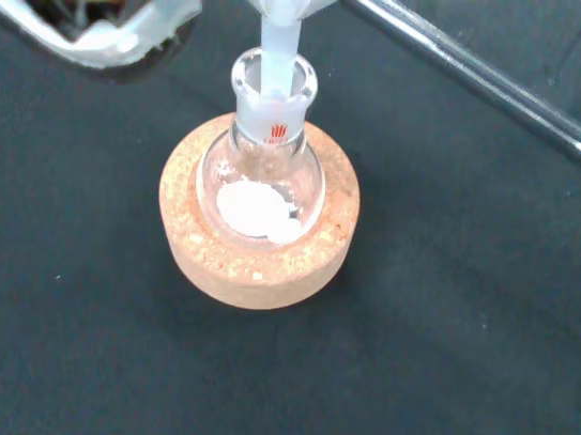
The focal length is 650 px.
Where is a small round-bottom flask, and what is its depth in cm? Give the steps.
Location: (259, 173)
Opposite edges: (215, 140), (318, 161)
Apparent size = sqrt((318 - 215)**2 + (161 - 140)**2) = 105 px
Actual size ~ 3.9 cm
Distance = focal length * actual size / apparent size = 650 * 3.9 / 105 = 24.1 cm
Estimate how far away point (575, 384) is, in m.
0.28
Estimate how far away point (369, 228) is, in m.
0.29
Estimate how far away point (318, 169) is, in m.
0.25
